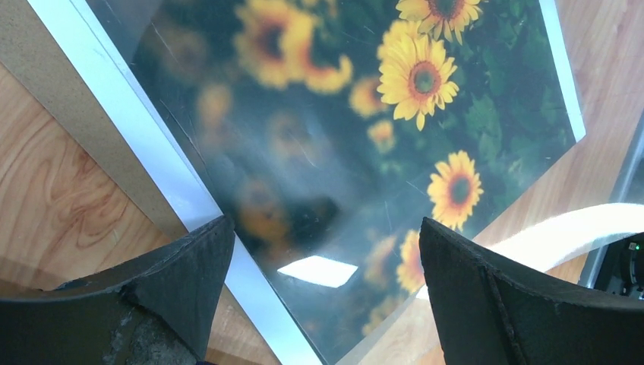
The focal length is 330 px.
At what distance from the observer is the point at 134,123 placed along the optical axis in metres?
0.133

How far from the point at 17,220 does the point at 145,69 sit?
0.245ft

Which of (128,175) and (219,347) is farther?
(219,347)

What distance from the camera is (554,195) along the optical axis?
27.4cm

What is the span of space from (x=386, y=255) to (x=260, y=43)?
0.435 ft

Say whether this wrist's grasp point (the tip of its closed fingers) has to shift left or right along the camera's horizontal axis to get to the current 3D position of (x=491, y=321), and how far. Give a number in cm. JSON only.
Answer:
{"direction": "right", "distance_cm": 4.4}

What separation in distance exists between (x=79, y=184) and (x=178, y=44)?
0.230 ft

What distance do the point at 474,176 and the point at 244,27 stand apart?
169mm

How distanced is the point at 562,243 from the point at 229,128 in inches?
11.55

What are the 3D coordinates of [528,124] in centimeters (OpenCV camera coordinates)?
(15.0, -4.6, 24.4)

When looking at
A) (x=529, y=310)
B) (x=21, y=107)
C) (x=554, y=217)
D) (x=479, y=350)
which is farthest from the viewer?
(x=554, y=217)

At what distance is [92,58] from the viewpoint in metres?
0.125

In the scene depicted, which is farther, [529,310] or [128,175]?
[128,175]

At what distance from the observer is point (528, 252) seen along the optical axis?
0.264 meters

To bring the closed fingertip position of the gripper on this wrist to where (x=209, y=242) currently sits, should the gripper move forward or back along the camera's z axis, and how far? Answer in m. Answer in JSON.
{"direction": "back", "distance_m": 0.031}

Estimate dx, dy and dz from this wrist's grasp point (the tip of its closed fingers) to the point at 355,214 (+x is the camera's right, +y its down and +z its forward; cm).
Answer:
(1.7, -0.1, 3.4)

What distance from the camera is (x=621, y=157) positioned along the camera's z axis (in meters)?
0.319

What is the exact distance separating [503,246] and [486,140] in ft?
0.278

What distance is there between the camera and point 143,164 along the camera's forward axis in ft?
0.443

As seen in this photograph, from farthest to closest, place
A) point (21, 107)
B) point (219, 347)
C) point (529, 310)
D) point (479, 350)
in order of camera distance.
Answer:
point (219, 347), point (21, 107), point (479, 350), point (529, 310)

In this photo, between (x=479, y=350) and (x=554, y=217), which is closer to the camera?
(x=479, y=350)

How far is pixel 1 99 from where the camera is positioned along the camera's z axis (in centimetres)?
11.8

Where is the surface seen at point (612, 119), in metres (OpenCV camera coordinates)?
(0.268, -0.063, 0.306)

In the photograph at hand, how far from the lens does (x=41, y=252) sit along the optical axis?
12.6 cm

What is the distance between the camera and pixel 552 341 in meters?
0.062

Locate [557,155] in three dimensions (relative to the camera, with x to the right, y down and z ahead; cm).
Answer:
(18.5, -2.4, 26.2)

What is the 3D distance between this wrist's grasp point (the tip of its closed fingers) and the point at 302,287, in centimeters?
4.3
